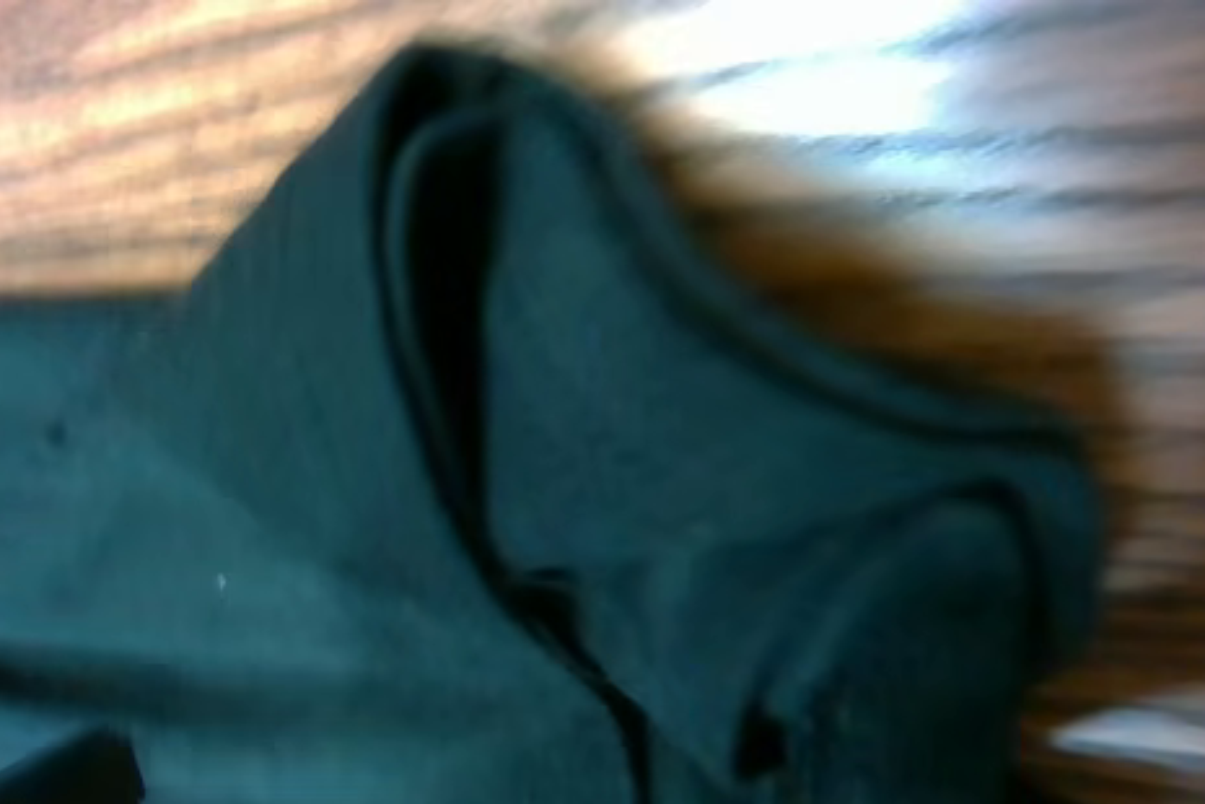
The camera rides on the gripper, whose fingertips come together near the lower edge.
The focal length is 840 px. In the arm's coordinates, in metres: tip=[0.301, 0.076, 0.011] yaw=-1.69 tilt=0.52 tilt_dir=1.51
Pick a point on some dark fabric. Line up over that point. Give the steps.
Dark fabric: at (561, 597)
Spot straight below the gripper: (585, 678)
Offset right in the picture ≈ -0.005 m
Offset up in the picture ≈ 0.010 m
Picture right, in the arm's axes = (cos(yaw), sin(yaw)) = (cos(-1.69), sin(-1.69)) = (-0.119, -0.993)
Picture up, in the arm's axes = (-sin(yaw), cos(yaw)) = (0.993, -0.119)
Move = offset right × picture right + offset up × picture up = -0.005 × (-0.119, -0.993) + 0.010 × (0.993, -0.119) = (0.011, 0.004) m
Target = tip + move = (0.301, 0.076) + (0.011, 0.004) = (0.312, 0.080) m
Distance to move = √(0.011² + 0.004²) = 0.012 m
Lined up before the move (within 0.02 m)? 0.012 < 0.02, so yes
